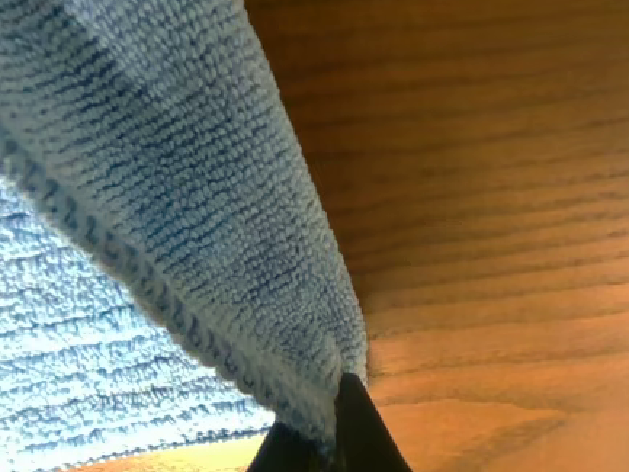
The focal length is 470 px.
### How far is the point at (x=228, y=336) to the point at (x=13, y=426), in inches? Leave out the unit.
2.1

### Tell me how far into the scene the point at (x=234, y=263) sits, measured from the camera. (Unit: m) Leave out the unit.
0.088

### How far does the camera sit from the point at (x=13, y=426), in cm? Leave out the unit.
10.1

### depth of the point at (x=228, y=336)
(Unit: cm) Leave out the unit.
9.1

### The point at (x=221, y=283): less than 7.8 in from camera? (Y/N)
Y

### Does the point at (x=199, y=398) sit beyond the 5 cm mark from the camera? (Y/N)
Y

